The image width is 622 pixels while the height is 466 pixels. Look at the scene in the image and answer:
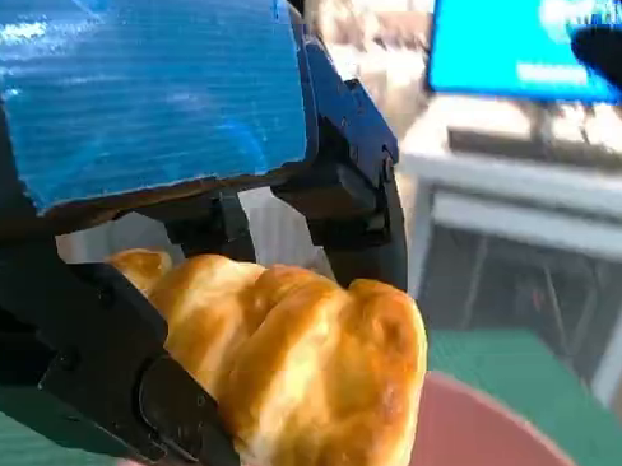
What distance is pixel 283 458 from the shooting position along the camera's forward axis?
0.098 meters

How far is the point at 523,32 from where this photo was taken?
1.109m

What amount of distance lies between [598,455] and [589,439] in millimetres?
14

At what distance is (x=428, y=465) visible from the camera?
25.7cm

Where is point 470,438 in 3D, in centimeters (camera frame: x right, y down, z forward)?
(8.1, 10.4, 24.9)

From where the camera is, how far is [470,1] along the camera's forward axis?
44.53 inches

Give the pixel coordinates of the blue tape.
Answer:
(133, 65)

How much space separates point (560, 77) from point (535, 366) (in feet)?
2.891

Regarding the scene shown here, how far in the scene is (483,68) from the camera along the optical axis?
1.167 m

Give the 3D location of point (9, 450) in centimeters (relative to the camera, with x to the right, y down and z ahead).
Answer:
(-18.4, 13.3, 29.8)

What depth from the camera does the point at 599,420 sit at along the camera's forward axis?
1.249 ft

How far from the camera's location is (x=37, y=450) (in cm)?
30.1

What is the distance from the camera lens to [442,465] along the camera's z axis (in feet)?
0.834
